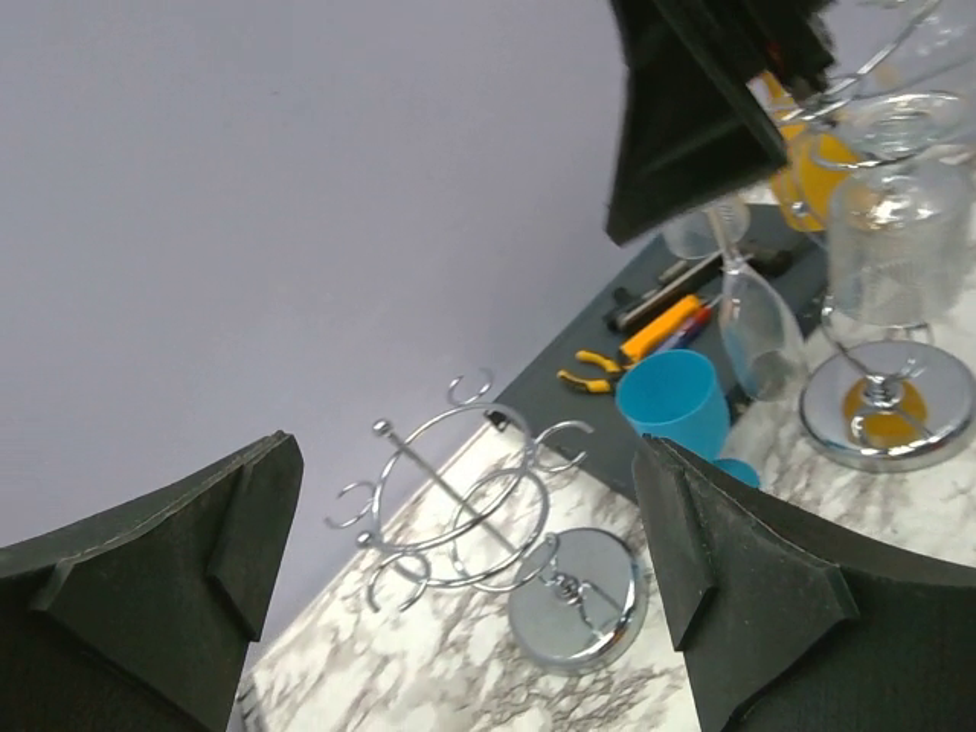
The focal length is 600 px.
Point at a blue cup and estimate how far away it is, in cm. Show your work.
Position in the image: (668, 397)
Edge pixels: (624, 377), (730, 417)
Span in pixels = sqrt((730 - 624)^2 + (417 - 377)^2) = 113 px
Actual span ≈ 9.5 cm
Distance = focal length * actual span / span in pixels = 600 * 9.5 / 113 = 50.4 cm
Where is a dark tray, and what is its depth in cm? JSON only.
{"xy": [543, 400], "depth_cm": 77.3}
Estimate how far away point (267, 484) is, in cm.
13.0
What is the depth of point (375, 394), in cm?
78.0
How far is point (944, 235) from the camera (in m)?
0.303
